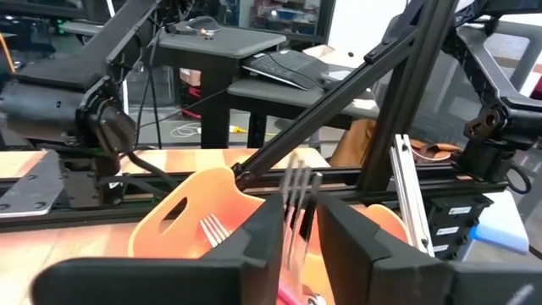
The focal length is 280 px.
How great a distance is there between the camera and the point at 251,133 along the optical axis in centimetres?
125.2

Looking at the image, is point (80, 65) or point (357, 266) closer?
point (357, 266)

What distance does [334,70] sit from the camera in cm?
82.9

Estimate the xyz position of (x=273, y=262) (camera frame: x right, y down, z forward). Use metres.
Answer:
(0.000, 0.025, 0.064)

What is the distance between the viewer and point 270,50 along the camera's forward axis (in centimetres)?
88.3

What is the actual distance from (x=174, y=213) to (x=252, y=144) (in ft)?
3.312

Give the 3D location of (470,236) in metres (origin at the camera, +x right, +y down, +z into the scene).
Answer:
(0.407, 0.168, 0.561)

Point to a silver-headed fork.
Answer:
[297,188]

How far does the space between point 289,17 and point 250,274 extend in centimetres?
376.7

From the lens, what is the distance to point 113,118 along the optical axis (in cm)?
25.5

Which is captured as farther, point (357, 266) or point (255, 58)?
point (255, 58)

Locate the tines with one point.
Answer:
(295, 222)

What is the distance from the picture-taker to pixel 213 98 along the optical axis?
0.662 metres

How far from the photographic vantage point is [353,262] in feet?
0.225

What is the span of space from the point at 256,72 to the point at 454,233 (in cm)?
53.7

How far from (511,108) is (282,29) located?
3395mm

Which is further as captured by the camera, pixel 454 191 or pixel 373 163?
pixel 454 191

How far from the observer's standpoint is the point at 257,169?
32.0 centimetres

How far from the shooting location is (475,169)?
0.469 m
